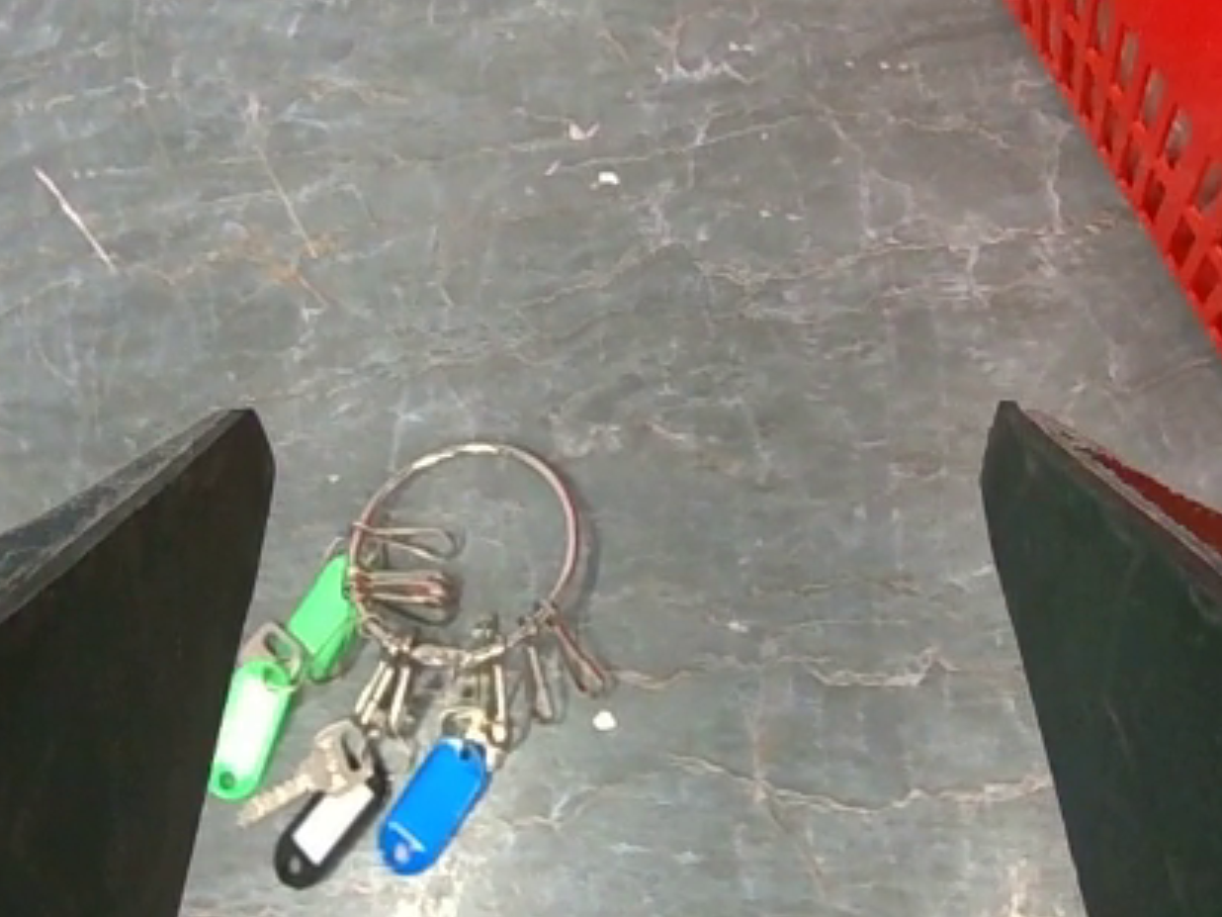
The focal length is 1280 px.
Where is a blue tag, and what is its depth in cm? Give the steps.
Location: (440, 793)
Edges: (392, 867), (475, 743)
Size in the image = √((475 - 392)² + (867 - 743)²) = 149 px
True size ≈ 4.9 cm
Depth = focal length × true size / size in the image = 1280 × 4.9 / 149 = 42.1 cm
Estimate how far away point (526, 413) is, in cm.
47.9
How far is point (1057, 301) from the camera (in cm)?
46.0
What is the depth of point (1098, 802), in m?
0.114
